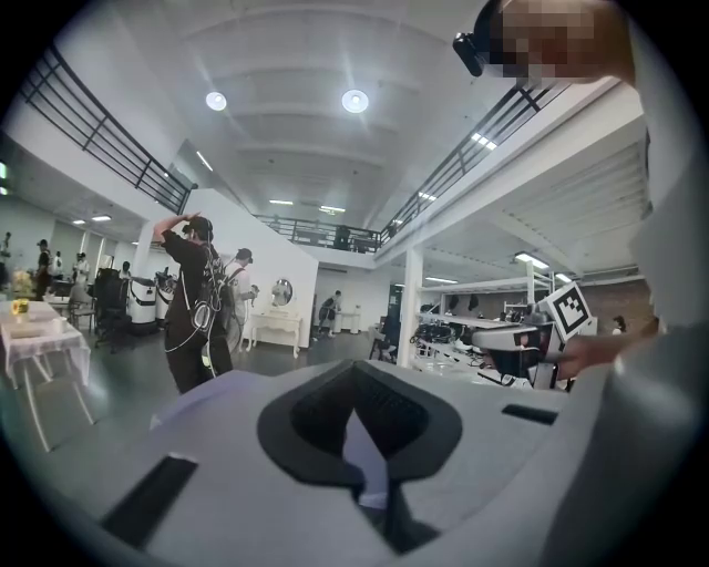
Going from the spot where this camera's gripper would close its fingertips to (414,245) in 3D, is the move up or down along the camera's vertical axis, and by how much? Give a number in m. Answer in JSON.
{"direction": "up", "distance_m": 0.693}

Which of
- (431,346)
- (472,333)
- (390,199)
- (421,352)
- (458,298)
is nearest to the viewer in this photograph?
(472,333)

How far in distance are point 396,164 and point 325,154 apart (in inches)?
90.29

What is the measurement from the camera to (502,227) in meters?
1.748

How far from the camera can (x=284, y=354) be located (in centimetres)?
300.4

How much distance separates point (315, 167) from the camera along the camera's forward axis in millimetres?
5179

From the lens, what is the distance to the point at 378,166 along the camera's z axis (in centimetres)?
486.8

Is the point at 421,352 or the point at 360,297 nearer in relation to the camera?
the point at 421,352

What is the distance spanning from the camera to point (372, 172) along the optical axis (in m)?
5.125

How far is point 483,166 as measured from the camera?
125.6cm

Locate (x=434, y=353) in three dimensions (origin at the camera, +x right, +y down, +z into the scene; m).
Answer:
(1.528, 1.386, 2.833)

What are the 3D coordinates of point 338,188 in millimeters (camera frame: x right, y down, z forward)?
(-607, -3647, 6141)

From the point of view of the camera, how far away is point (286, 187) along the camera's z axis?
6.135 meters

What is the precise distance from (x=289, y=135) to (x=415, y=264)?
5.112m

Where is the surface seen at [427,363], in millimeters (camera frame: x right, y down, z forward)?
(1236, 1409, 2525)

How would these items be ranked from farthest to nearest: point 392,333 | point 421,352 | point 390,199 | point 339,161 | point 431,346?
point 390,199
point 339,161
point 392,333
point 421,352
point 431,346

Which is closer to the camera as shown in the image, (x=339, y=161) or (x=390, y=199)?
(x=339, y=161)

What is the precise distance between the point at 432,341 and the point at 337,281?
3658 mm

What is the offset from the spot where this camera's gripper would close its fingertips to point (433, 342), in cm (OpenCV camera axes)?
(115.5, 85.5, 211.1)

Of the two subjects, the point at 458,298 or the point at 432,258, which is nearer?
the point at 458,298

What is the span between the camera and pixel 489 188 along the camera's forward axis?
1304mm

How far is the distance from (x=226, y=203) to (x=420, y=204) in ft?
14.408

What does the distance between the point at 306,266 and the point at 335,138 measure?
3904mm

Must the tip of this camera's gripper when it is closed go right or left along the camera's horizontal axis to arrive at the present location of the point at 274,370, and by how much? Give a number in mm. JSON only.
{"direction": "left", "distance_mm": 1264}

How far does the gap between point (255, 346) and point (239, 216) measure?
286.7cm

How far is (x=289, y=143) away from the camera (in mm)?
4133

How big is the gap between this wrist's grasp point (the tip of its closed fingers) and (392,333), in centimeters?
371.2
